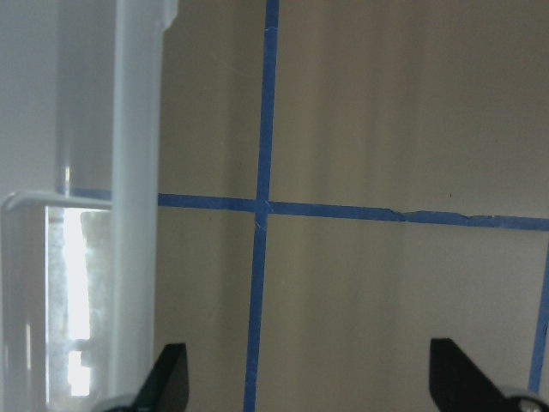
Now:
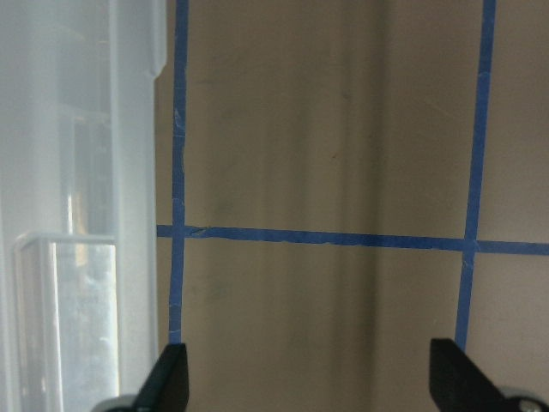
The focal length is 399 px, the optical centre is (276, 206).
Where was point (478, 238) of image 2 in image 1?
[270, 199]
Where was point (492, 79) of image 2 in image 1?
[280, 34]
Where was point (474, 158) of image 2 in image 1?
[264, 116]
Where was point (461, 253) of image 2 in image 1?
[253, 214]
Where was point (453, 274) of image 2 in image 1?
[246, 235]
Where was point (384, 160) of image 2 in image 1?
[172, 117]
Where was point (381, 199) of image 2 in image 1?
[170, 157]
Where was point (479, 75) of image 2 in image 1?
[266, 30]
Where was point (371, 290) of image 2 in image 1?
[163, 251]
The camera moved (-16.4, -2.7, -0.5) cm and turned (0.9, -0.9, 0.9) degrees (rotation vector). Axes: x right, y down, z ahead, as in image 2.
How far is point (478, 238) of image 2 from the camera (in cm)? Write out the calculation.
Same point in image 1: (270, 199)
Lens distortion: small
With the camera's turn undone = (270, 199) rotated by (-0.9, 0.9, -0.9) degrees = (276, 205)
Shift in x = 276 - 478 = -202 px
Pixels from centre = 276 - 276 = 0 px
Depth = (focal length * move right - pixels from centre * move ahead) / shift = (399 * (-16.4) - 0 * (-0.5)) / (-202) = (-6543.6 - 0) / (-202) = -6543.6 / (-202) = 32.4 cm
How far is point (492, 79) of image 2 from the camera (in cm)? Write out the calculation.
Same point in image 1: (280, 34)
Lens distortion: small
With the camera's turn undone = (280, 34) rotated by (-0.9, 0.9, -0.9) degrees = (284, 41)
Shift in x = 284 - 492 = -208 px
Pixels from centre = 284 - 276 = 8 px
Depth = (focal length * move right - pixels from centre * move ahead) / shift = (399 * (-16.4) - 8 * (-0.5)) / (-208) = (-6543.6 - (-4)) / (-208) = -6539.6 / (-208) = 31.4 cm
